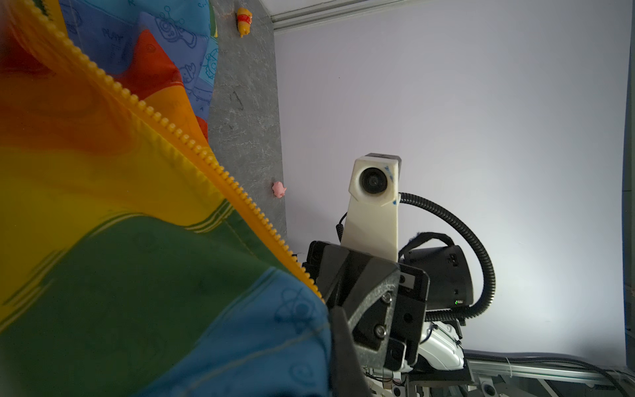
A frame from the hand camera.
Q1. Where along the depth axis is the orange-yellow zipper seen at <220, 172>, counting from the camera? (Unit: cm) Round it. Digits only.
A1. 11

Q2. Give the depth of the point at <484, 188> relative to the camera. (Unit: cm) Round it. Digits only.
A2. 66

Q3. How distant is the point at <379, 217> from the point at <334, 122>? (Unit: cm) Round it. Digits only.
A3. 60

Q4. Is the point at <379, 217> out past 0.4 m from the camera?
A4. nope

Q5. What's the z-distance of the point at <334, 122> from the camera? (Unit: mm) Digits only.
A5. 716

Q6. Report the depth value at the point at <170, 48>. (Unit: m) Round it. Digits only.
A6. 0.27

